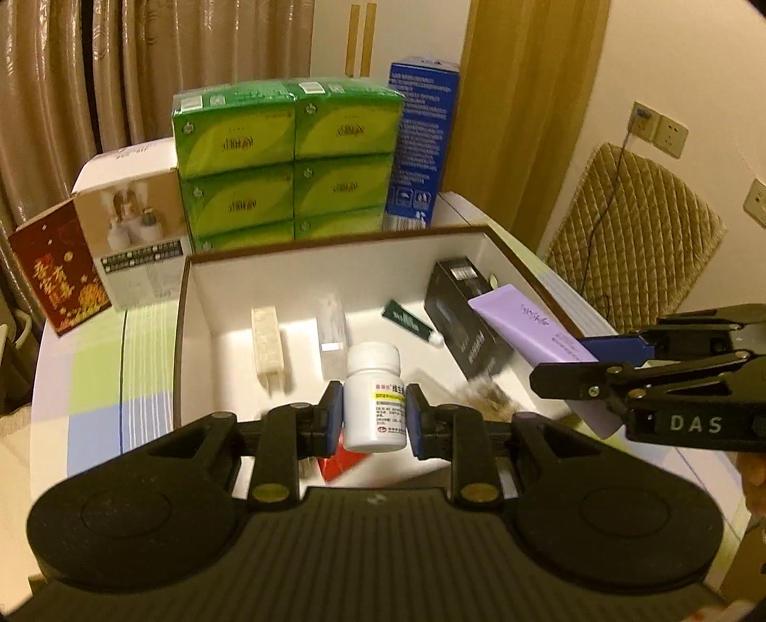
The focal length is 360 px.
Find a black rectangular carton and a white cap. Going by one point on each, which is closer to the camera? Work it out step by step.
Black rectangular carton: at (467, 321), depth ≈ 36.8 cm
White cap: at (373, 358), depth ≈ 15.1 cm
Comparison: 15.1 < 36.8
Closer to the camera: white cap
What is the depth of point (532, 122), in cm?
71.3
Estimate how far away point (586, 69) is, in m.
0.666
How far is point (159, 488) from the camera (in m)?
0.053
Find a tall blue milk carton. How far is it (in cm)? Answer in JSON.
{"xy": [422, 144], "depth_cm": 44.8}
